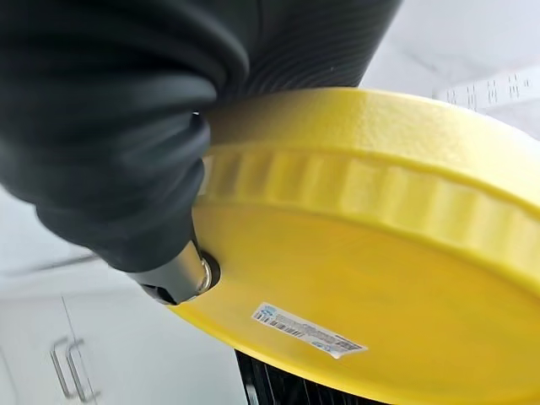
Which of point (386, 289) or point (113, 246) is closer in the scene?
point (113, 246)

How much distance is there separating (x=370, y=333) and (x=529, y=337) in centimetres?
6.3

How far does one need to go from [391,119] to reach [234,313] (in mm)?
145

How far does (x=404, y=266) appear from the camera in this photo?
88 mm

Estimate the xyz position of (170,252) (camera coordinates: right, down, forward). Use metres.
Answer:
(-0.027, 0.012, 0.082)

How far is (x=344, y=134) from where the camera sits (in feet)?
0.223

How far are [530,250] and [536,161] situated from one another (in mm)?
23

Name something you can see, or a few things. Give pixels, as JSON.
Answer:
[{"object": "plate", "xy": [354, 278]}]

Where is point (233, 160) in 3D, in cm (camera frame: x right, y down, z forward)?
(-0.7, -1.6, 7.6)

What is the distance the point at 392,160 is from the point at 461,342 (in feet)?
0.342

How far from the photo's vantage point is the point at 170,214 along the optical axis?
7.2cm

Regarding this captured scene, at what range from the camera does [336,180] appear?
67 mm

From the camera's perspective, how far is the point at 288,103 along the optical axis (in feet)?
0.245

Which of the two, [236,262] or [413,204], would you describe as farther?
[236,262]

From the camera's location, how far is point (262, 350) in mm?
212

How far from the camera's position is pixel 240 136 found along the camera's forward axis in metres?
0.076

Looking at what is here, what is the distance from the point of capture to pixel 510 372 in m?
0.114

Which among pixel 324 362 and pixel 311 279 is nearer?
pixel 311 279
